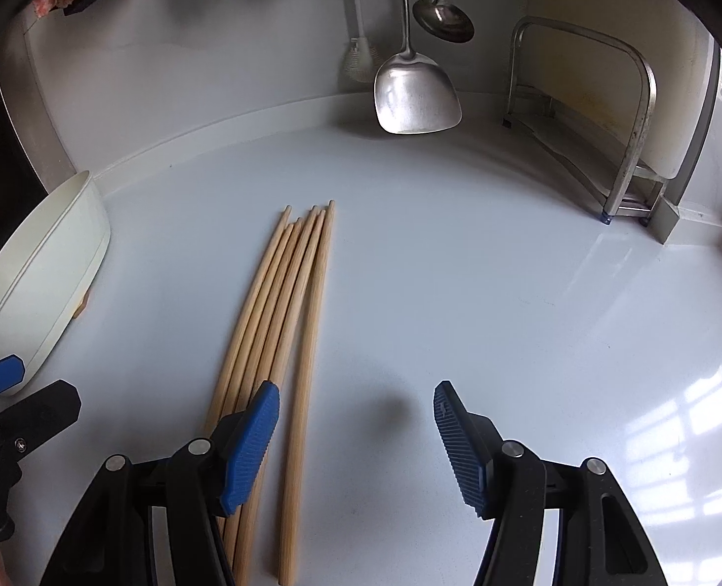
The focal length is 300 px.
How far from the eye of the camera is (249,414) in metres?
0.091

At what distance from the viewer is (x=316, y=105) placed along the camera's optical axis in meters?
0.332

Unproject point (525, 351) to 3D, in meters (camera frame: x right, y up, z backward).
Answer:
(0.087, -0.029, -0.141)

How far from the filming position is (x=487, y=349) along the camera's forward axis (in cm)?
14.4

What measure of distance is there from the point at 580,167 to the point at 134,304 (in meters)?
0.411

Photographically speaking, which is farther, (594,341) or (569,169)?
(569,169)

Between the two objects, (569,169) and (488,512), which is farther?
(569,169)

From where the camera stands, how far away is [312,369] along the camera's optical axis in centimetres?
14.4

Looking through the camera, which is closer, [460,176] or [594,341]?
[594,341]

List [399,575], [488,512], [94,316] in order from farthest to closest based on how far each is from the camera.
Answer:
1. [94,316]
2. [399,575]
3. [488,512]

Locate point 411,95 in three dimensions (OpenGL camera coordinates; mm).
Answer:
(53, 207, -265)

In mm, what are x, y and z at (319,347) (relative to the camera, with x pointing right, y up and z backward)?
(-21, -28, -153)

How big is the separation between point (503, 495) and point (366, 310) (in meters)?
0.120

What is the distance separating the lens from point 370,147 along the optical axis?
11.52 inches

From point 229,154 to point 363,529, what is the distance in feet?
1.300

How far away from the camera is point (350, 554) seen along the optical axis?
0.293 ft

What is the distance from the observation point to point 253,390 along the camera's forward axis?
0.134 metres

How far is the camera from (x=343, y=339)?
15.5 centimetres

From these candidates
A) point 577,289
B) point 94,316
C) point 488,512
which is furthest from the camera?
point 94,316

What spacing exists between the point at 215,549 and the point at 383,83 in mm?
350

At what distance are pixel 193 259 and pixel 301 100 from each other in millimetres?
256

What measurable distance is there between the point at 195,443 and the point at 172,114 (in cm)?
43.1

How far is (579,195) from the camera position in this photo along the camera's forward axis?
0.759ft
